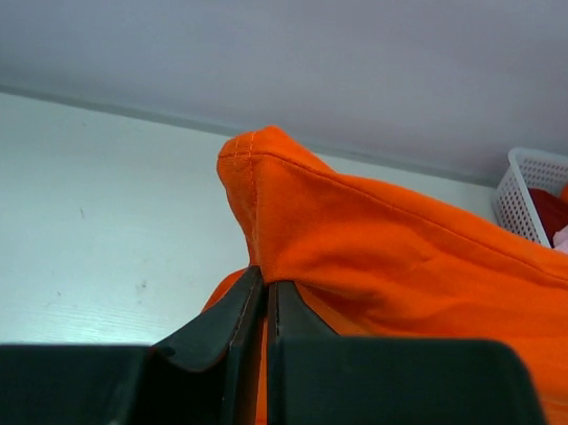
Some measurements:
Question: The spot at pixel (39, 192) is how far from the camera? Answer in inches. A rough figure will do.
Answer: Approx. 21 in

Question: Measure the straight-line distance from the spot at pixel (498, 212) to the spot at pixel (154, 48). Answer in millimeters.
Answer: Approx. 646 mm

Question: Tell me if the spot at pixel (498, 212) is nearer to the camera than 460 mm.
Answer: No

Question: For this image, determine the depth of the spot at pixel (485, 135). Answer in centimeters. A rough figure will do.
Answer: Approx. 74 cm

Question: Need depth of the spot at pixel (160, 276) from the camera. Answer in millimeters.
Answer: Approx. 518 mm

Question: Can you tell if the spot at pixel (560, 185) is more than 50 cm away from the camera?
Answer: Yes

